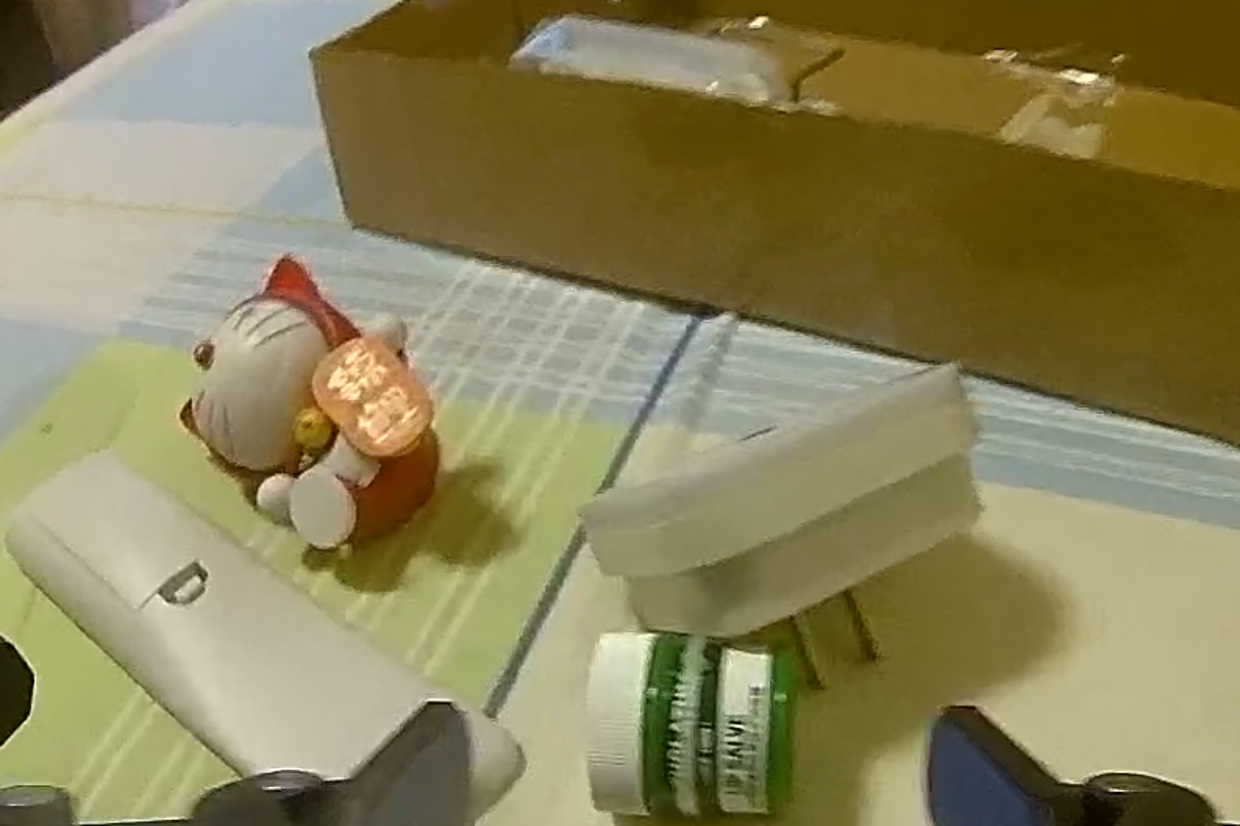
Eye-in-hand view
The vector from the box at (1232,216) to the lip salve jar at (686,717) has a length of 6 in.
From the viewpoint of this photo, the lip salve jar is 7 in away.
